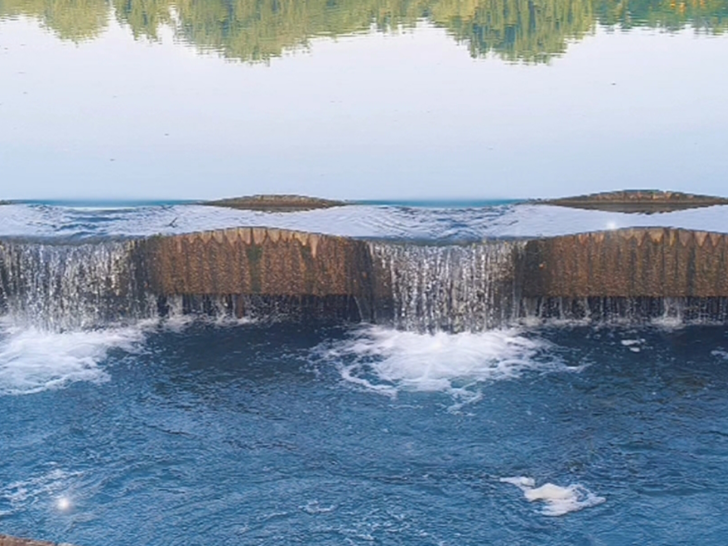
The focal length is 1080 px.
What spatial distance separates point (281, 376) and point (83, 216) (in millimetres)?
7204

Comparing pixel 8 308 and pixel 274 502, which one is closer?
pixel 274 502

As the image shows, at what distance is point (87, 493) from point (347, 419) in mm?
3235

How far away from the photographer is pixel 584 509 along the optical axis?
34.9 ft

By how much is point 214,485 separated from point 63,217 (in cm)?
989

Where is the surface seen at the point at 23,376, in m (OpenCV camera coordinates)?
(-4.69, 1.43, 14.94)

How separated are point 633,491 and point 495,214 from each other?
27.9 ft

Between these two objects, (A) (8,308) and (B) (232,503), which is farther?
(A) (8,308)

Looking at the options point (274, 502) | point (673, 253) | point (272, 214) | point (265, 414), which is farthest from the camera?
point (272, 214)

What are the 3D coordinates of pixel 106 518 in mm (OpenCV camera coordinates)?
(-2553, 2438, 10745)

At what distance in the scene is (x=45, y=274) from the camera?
17.3m

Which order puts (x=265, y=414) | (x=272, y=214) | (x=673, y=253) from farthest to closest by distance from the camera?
(x=272, y=214)
(x=673, y=253)
(x=265, y=414)

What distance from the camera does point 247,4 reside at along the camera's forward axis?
19.1 metres

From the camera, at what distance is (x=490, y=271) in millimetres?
16268

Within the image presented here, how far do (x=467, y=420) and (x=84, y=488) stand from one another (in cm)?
446

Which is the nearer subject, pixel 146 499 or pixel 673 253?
pixel 146 499

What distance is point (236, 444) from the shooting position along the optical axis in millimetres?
12486

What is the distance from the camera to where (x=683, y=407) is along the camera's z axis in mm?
13205

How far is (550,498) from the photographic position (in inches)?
429

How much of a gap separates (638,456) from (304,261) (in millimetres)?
6578

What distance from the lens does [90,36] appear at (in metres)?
18.7

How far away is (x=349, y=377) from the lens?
14.4 metres

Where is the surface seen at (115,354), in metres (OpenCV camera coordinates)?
(-3.60, 1.18, 15.72)
